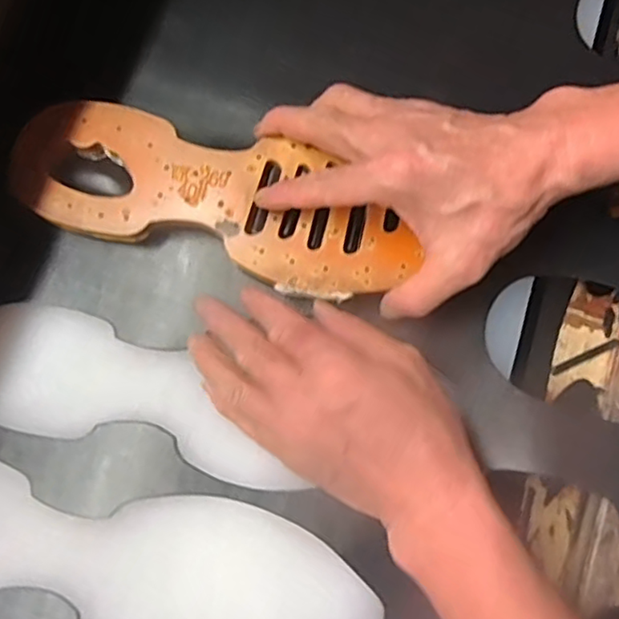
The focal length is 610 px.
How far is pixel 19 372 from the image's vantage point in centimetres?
37.3

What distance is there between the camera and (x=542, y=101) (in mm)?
319

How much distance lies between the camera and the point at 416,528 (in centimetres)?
30.4

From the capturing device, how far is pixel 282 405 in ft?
1.05

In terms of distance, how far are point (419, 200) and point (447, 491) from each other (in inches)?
5.64

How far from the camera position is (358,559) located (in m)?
0.34

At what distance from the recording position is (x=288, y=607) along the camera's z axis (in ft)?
1.11

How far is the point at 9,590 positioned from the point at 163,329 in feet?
0.56

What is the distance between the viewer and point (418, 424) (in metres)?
0.30

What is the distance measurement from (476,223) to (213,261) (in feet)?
0.52

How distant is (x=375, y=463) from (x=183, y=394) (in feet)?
0.41

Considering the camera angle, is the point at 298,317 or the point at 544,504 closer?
the point at 298,317

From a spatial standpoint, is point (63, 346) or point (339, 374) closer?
point (339, 374)

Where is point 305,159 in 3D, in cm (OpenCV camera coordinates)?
(-0.3, -8.9, 35.9)

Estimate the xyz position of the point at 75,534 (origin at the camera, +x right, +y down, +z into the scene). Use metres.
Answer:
(-0.133, 0.128, 0.351)

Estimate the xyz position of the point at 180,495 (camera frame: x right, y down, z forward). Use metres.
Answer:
(-0.074, 0.106, 0.351)

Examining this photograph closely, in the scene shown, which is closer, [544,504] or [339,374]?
[339,374]

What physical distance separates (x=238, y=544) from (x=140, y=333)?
0.441ft

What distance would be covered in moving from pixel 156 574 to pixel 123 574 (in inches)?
0.73

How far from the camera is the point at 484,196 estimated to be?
30.1cm

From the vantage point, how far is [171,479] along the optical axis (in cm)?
35.4
